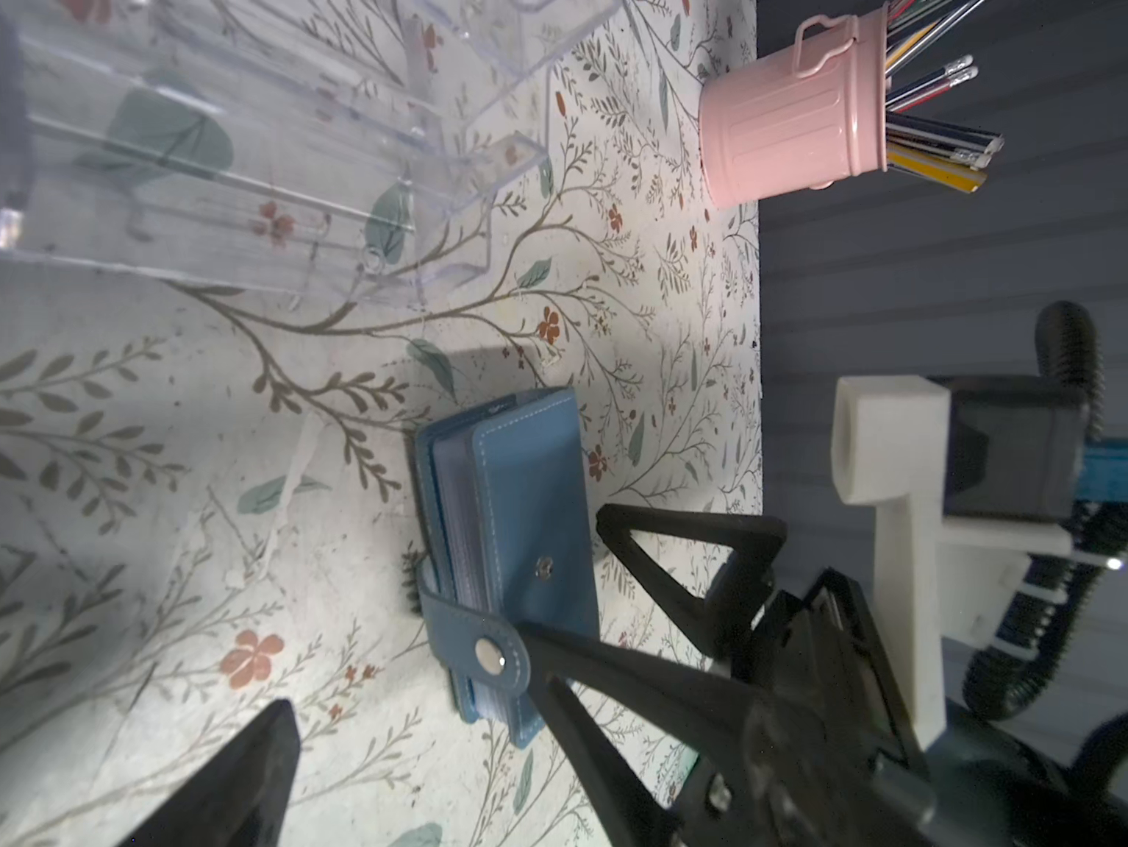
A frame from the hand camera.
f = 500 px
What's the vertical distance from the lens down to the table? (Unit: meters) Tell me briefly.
The camera is 0.129 m above the table.
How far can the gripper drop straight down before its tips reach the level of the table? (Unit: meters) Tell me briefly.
The tool tip's height over the table is 0.071 m.
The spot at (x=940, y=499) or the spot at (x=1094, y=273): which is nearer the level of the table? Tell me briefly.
Of the spot at (x=940, y=499) and the spot at (x=1094, y=273), the spot at (x=940, y=499) is lower.
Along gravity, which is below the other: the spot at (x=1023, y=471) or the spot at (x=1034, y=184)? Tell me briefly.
The one that's lower is the spot at (x=1023, y=471).
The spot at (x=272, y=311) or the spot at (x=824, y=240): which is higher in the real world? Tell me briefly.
The one that's higher is the spot at (x=824, y=240).
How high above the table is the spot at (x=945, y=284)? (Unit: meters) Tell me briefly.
Measured up from the table, the spot at (x=945, y=284) is at 0.158 m.
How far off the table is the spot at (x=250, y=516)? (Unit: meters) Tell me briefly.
Relative to the table, the height of the spot at (x=250, y=516) is 0.000 m.
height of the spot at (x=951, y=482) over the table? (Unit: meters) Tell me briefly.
Measured up from the table, the spot at (x=951, y=482) is at 0.138 m.
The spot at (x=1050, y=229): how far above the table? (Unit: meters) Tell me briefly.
Relative to the table, the height of the spot at (x=1050, y=229) is 0.229 m.
